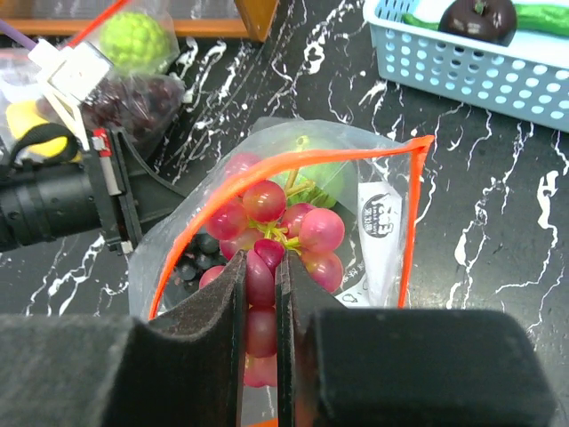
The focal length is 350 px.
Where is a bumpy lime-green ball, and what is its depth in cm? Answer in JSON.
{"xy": [135, 42], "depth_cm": 38.6}
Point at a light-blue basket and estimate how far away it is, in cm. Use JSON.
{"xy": [473, 71], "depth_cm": 28.9}
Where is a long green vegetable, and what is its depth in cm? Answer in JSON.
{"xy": [544, 18], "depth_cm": 32.3}
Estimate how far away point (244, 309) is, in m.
0.11
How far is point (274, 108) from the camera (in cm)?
39.1
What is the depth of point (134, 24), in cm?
38.7
